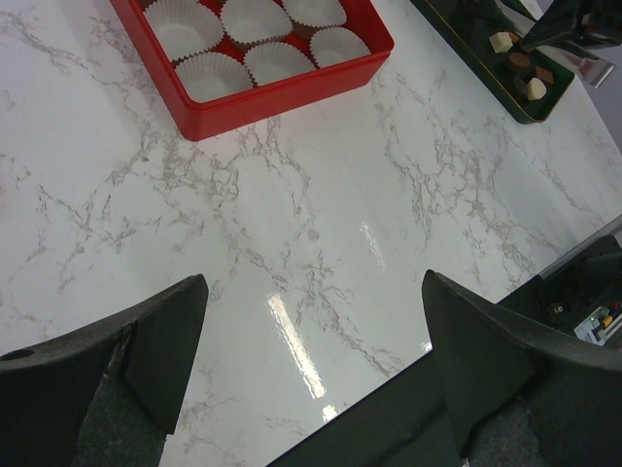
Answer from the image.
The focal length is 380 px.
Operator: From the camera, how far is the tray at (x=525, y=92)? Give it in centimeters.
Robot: 56.3 cm
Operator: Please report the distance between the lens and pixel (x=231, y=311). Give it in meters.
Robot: 0.349 m
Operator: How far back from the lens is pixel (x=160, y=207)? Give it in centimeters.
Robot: 34.9 cm
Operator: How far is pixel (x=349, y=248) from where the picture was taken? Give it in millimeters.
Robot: 409 mm
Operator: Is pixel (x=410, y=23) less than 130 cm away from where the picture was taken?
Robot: yes
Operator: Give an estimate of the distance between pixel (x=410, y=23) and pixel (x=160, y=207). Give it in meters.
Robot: 0.430 m
